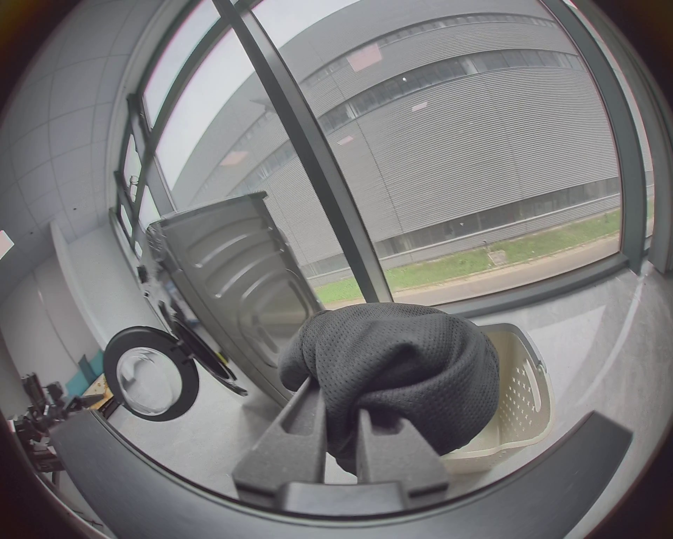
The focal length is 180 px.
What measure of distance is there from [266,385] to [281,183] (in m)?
0.815

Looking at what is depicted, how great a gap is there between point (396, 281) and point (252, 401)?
0.814m

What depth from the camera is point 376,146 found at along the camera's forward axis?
0.581 meters

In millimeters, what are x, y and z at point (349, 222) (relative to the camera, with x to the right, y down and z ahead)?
(50, -175, 675)

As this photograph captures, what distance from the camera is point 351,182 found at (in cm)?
68.6

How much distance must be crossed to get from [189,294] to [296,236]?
2.067ft

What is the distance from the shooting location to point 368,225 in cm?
75.5

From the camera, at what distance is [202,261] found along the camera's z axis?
0.365m

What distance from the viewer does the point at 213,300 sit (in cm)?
36.8

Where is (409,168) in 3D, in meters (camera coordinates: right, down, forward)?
(0.263, -0.365, 0.587)

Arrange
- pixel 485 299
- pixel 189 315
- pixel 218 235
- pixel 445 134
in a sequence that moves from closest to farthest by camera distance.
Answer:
pixel 189 315, pixel 218 235, pixel 445 134, pixel 485 299

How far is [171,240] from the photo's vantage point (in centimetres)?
30.7

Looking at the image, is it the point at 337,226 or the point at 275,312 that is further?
the point at 337,226

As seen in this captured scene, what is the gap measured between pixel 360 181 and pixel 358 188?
29mm

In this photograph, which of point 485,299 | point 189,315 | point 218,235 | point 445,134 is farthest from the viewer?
point 485,299

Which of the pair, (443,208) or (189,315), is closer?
(189,315)

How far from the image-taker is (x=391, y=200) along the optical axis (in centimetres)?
66.9

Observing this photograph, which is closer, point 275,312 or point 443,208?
point 275,312

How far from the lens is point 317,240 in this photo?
34.11 inches

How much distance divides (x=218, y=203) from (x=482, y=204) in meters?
0.881

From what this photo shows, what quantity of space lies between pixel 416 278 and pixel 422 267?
6.3 centimetres

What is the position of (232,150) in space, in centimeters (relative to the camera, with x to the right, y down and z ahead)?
(-57.5, -65.3, 81.2)

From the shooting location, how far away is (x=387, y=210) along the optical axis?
0.696 meters
